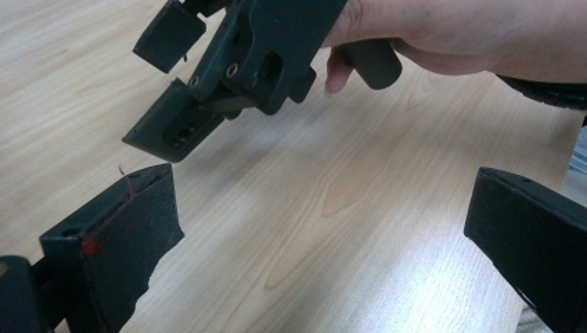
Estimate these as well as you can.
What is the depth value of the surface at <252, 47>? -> 3.8 inches.
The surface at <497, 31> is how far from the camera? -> 5.3 inches.
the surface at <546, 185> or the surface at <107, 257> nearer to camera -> The surface at <107, 257>.
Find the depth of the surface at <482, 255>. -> 7.6 inches.
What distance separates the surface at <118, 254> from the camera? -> 2.5 inches.
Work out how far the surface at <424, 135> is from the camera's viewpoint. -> 9.7 inches.
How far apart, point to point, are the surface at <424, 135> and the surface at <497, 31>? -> 4.6 inches.
